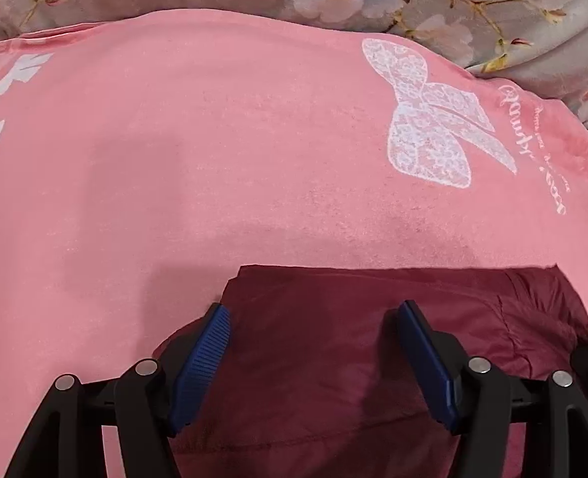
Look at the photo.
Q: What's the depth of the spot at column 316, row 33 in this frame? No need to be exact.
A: 0.38 meters
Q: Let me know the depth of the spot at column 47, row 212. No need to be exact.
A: 0.21 meters
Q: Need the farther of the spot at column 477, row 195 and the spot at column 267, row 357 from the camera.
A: The spot at column 477, row 195
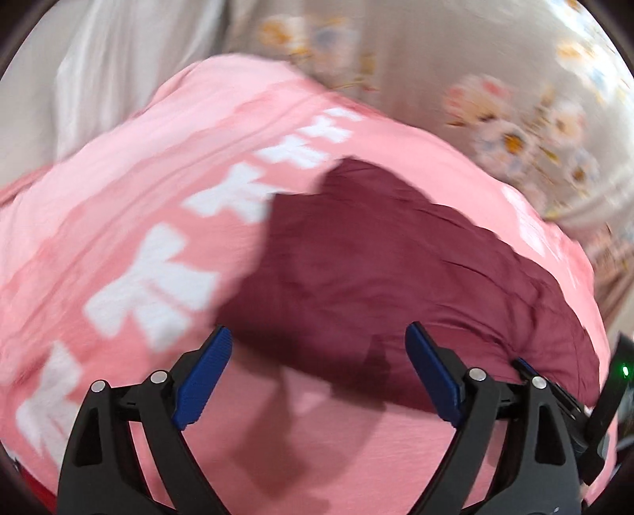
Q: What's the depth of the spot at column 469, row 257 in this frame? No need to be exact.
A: 0.24 meters
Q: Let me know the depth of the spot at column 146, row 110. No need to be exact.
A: 0.38 meters
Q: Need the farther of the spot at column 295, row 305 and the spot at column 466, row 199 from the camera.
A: The spot at column 466, row 199
